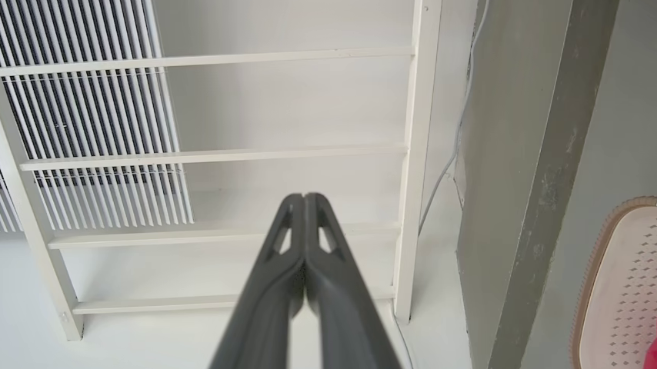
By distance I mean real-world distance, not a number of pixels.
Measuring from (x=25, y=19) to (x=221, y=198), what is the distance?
612mm

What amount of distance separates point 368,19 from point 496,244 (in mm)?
596

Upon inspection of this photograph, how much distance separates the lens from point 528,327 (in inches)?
33.15

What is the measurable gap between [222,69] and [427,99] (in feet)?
1.672

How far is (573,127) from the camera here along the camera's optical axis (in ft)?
2.126

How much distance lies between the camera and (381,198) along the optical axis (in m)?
1.109

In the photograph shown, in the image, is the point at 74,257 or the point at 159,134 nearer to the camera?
the point at 159,134

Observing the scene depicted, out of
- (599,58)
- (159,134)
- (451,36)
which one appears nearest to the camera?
(599,58)

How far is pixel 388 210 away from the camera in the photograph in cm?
112.4

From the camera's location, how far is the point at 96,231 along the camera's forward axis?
858 mm

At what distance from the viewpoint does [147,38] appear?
2.262ft

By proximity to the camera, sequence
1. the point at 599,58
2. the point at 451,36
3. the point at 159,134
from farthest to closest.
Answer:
the point at 451,36, the point at 159,134, the point at 599,58

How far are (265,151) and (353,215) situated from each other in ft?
1.432

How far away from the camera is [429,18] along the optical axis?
26.95 inches

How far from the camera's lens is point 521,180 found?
28.81 inches

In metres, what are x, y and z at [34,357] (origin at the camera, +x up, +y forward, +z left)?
(-0.454, 0.905, 0.762)

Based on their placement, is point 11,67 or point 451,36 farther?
point 451,36

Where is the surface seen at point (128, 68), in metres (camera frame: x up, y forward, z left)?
(0.224, 0.680, 0.382)

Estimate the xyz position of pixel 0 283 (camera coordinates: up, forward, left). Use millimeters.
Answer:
(-281, 964, 919)

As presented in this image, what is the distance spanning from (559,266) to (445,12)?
598mm

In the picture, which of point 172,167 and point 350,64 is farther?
point 350,64

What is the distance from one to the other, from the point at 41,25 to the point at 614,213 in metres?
0.944

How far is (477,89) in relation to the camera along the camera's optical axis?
0.888 m
